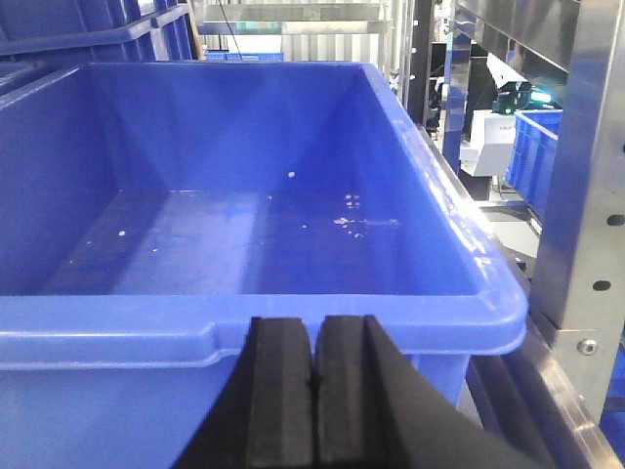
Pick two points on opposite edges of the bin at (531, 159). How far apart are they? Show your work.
Real size: about 19.0 cm
Edges: (525, 200), (539, 111)
Size in pixels = sqrt((539 - 525)^2 + (200 - 111)^2) = 90 px
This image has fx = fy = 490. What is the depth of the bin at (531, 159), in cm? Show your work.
Distance from the camera = focal length * real size / size in pixels = 490 * 19.0 / 90 = 103.4 cm
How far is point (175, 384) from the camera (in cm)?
18.9
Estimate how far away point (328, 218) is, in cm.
58.0
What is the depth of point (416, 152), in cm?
31.7
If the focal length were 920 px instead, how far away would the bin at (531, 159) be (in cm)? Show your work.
Distance from the camera = focal length * real size / size in pixels = 920 * 19.0 / 90 = 194.2 cm
